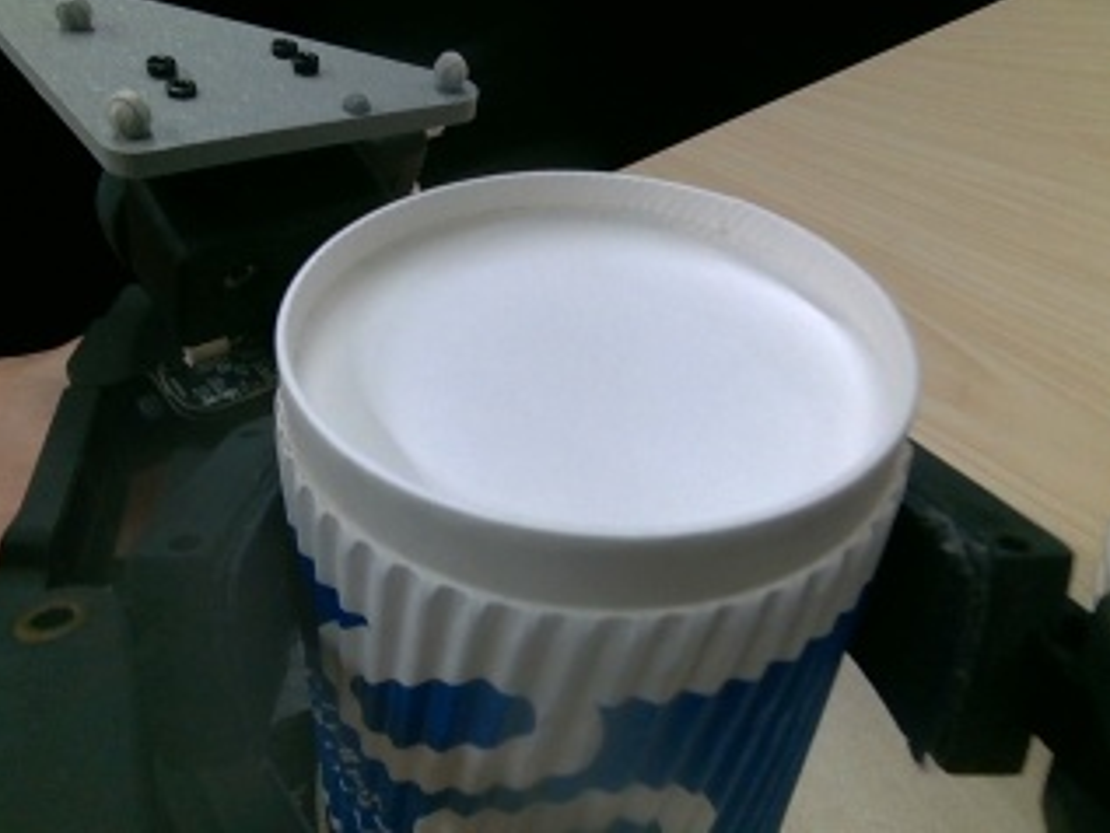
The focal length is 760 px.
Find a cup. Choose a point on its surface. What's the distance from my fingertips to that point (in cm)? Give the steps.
Where the fingertips would meet: pixel (549, 456), depth ≈ 11.2 cm
Cup: pixel (597, 404), depth ≈ 7.0 cm
Forward = object depth − fingertip depth = 7.0 − 11.2 = -4.2 cm
Right of the fingertips ≈ 0.1 cm
Down from the fingertips ≈ -0.7 cm
Total distance = √(forward² + right² + down²) = √((-4.2)² + 0.1² + (-0.7)²) = 4.3 cm
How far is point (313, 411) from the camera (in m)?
0.066
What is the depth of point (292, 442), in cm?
6.8
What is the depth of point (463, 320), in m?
0.078
